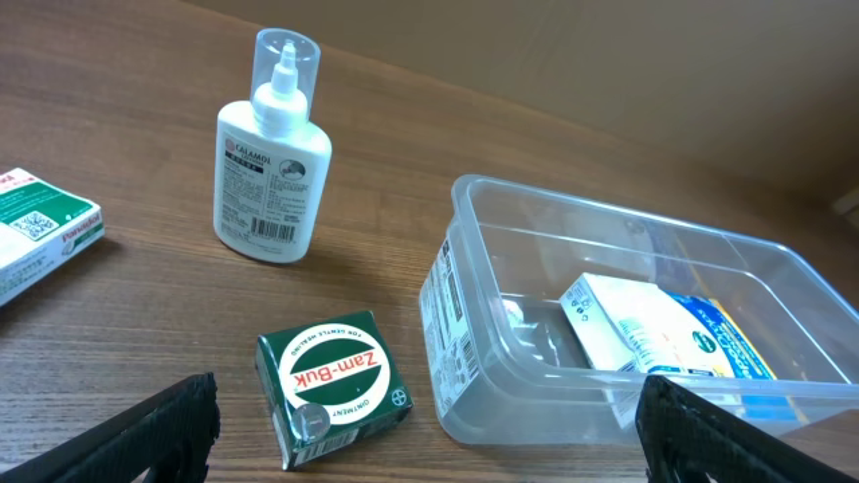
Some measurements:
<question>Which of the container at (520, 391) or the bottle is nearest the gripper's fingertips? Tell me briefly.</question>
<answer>Nearer: the container</answer>
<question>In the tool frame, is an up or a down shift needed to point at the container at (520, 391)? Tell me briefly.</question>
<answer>You'd move down.</answer>
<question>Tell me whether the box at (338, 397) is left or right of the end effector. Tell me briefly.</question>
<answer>Confirmed: left.</answer>
